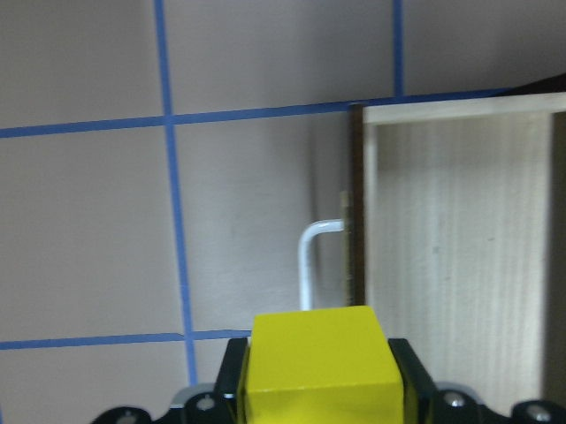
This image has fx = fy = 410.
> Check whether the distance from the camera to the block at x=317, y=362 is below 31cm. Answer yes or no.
yes
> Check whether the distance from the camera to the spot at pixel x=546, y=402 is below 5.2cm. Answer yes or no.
no
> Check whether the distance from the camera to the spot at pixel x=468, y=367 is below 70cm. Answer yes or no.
yes
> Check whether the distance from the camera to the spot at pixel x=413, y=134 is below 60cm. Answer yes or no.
yes
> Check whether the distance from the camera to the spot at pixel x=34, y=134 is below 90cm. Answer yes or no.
yes
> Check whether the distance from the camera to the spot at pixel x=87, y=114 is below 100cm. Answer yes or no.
yes
